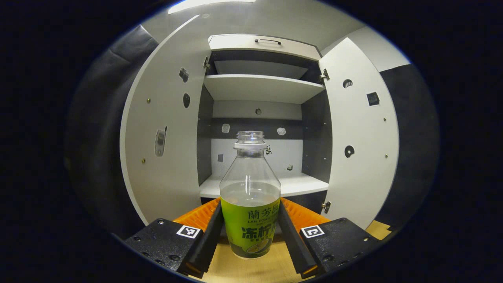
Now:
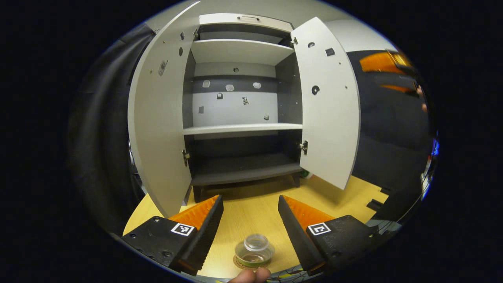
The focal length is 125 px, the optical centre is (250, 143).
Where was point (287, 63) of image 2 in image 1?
[316, 104]
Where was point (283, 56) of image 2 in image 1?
[312, 94]
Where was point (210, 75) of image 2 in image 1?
[229, 117]
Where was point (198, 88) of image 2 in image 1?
[217, 132]
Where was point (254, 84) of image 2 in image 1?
[278, 130]
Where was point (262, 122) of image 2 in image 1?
[285, 175]
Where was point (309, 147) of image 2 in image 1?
[330, 207]
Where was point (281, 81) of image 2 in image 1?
[308, 125]
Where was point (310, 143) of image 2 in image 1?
[333, 203]
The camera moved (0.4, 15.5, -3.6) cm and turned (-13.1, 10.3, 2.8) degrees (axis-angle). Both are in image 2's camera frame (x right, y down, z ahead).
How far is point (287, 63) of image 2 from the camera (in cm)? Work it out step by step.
Same point in image 1: (316, 104)
Lens distortion: too large to triangulate
Depth by eye ≈ 51.0 cm
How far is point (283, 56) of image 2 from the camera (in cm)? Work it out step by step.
Same point in image 1: (312, 94)
Lens distortion: too large to triangulate
Depth by eye ≈ 50.7 cm
